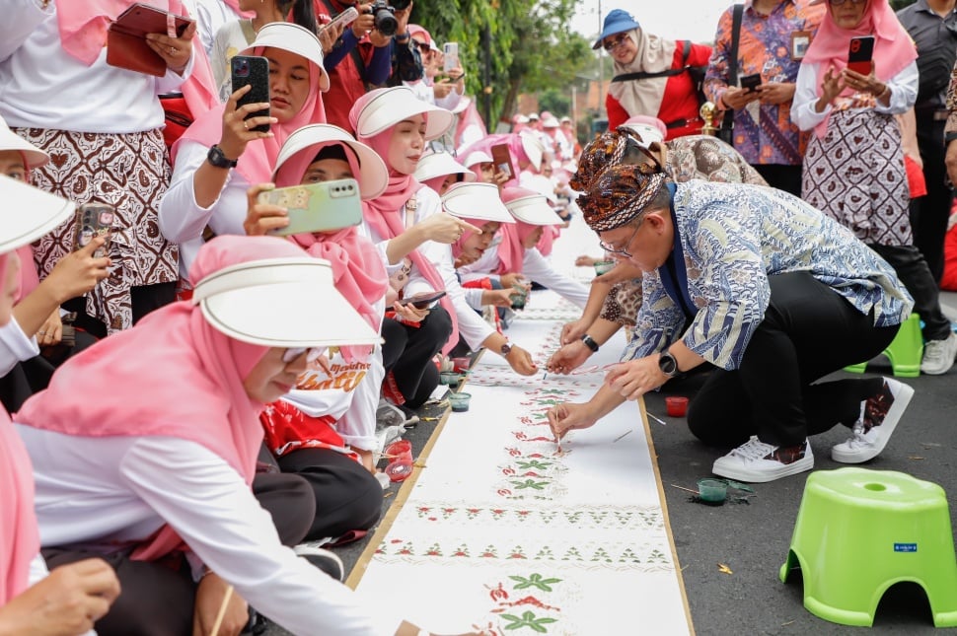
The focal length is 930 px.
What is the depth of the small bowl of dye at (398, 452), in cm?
301.2
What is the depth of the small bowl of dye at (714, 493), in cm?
271.5
